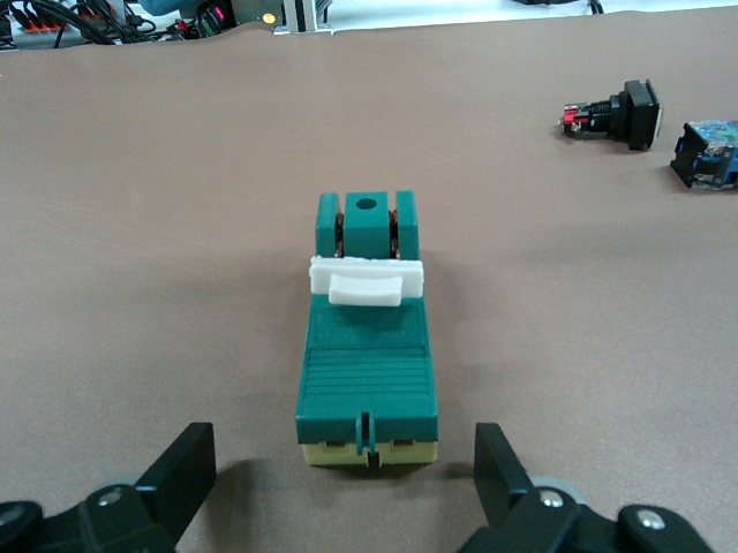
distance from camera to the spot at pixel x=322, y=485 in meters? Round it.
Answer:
0.15 m
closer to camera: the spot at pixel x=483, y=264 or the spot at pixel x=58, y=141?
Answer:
the spot at pixel x=483, y=264
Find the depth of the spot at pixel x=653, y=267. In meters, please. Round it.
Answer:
0.22 m
